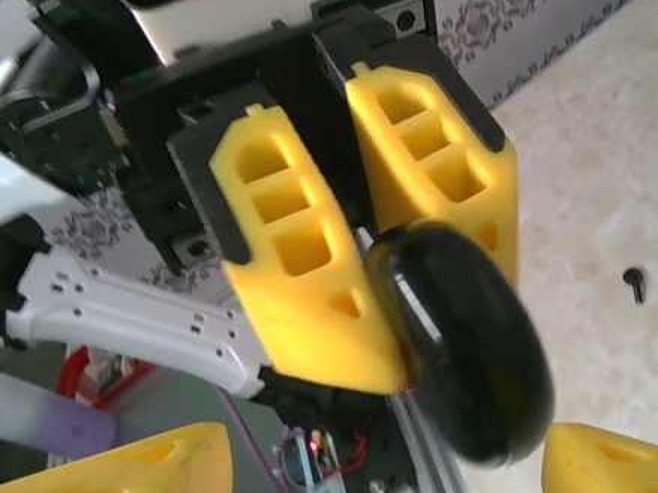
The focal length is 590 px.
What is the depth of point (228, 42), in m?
0.149
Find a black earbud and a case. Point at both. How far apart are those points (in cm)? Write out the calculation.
Black earbud: at (636, 282), depth ≈ 50.0 cm
Case: at (466, 343), depth ≈ 9.6 cm
Difference across the image ≈ 20.3 cm
Depth difference = 50.0 − 9.6 = 40.4 cm
Distance = √(difference across the image² + depth difference²) = √(20.3² + 40.4²) = 45.2 cm
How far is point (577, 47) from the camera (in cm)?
71.0
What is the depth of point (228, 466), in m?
0.094
